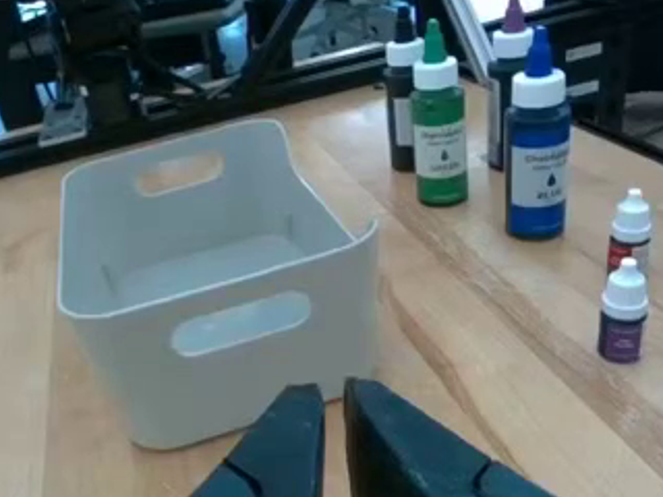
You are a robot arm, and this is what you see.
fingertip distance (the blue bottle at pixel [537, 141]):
31.7 cm
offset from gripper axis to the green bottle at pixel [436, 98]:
right 9.8 cm, up 1.9 cm
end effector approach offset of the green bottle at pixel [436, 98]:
34.7 cm
